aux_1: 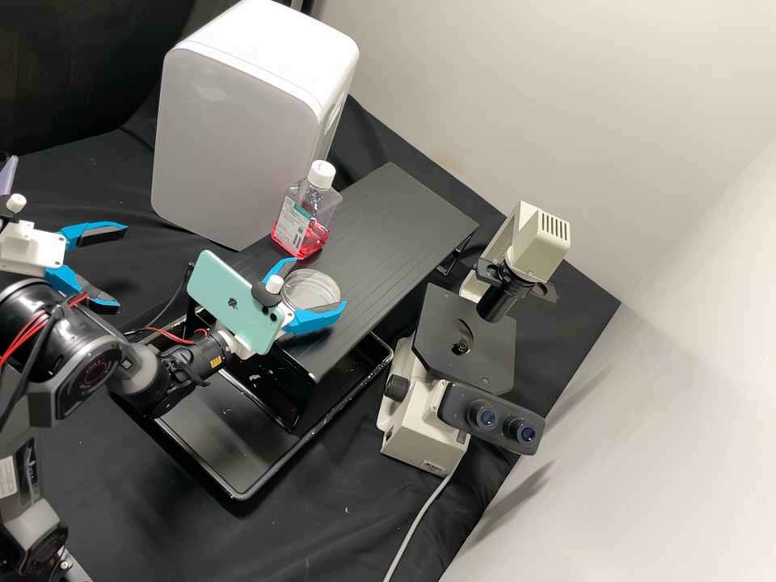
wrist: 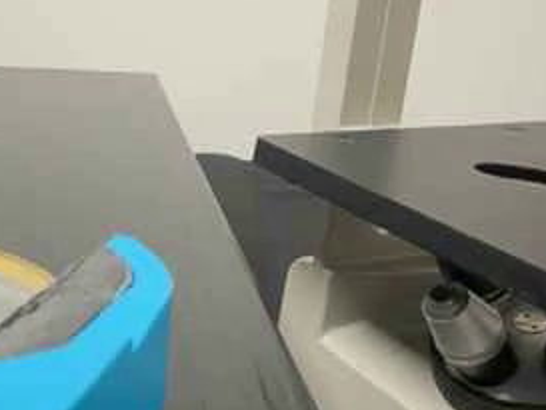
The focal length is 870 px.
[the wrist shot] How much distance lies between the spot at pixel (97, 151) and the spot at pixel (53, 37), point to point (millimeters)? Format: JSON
{"answer_mm": 621}
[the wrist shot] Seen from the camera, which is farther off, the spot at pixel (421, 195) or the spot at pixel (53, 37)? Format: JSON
{"answer": "spot at pixel (53, 37)"}
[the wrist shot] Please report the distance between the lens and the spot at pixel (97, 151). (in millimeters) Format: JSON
{"answer_mm": 408}
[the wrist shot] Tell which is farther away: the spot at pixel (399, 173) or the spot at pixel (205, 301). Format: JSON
{"answer": "spot at pixel (399, 173)"}
